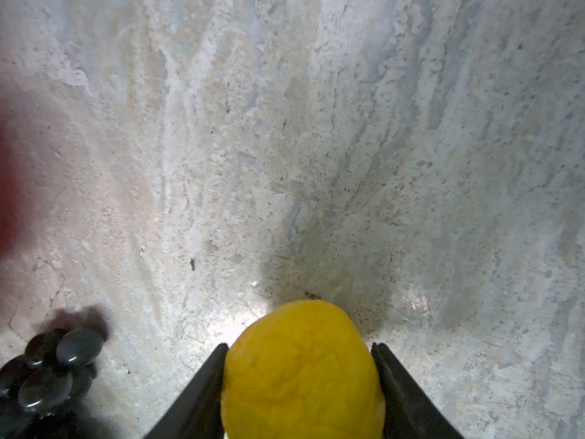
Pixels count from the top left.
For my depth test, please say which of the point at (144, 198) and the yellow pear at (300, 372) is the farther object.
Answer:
The point at (144, 198), by depth.
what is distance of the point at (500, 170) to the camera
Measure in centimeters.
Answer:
Somewhere near 8.7 cm.
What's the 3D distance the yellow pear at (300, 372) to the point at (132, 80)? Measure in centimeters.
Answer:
Around 12.6 cm.
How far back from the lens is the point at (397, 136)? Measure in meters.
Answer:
It's 0.092 m away.
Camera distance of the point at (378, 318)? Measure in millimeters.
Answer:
That's 107 mm.
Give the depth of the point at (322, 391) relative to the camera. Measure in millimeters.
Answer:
69 mm from the camera.
